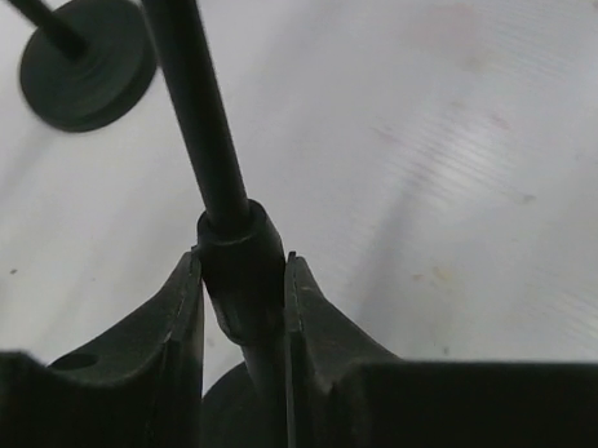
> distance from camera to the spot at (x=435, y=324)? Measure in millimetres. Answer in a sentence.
From the viewpoint of this photo, the spot at (x=435, y=324) is 265 millimeters away.
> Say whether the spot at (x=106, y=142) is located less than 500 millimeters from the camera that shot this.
Yes.
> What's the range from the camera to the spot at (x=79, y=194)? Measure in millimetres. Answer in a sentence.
The spot at (x=79, y=194) appears at a camera distance of 334 millimeters.
